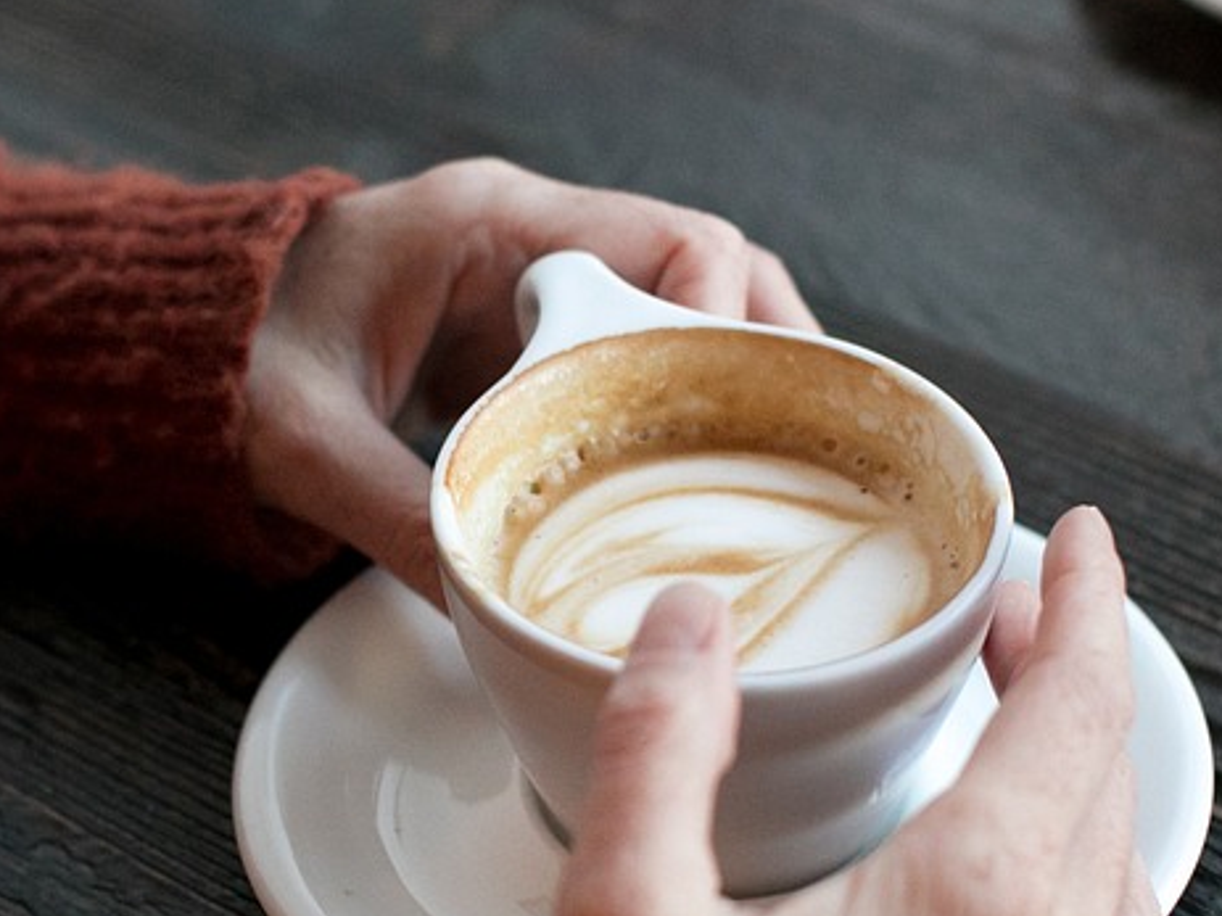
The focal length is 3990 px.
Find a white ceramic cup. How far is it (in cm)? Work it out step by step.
Position in the image: (785, 716)
Opposite edges: (521, 283), (906, 803)
Span in the image = sqrt((906 - 521)^2 + (803 - 283)^2) = 647 px
Physical span ≈ 9.6 cm
Distance from the camera = focal length * physical span / span in the image = 3990 * 9.6 / 647 = 59.2 cm
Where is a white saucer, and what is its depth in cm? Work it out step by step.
Position in the image: (471, 848)
Opposite edges: (233, 840), (1207, 758)
Span in the image = sqrt((1207 - 233)^2 + (840 - 758)^2) = 977 px
Physical span ≈ 15.2 cm
Distance from the camera = focal length * physical span / span in the image = 3990 * 15.2 / 977 = 62.1 cm
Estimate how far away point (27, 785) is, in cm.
65.7
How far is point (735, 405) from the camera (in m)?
0.62
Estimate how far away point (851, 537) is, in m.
0.60
